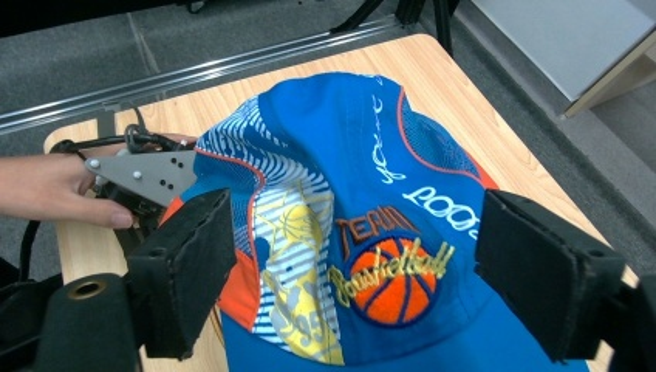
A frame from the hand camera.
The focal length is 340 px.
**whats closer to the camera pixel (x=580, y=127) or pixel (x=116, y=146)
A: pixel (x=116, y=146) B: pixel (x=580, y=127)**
A

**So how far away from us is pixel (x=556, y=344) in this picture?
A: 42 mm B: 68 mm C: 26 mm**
B

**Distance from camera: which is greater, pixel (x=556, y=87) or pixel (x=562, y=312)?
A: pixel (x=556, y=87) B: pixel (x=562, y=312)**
A

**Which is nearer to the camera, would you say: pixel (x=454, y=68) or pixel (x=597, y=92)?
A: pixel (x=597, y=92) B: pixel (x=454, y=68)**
B

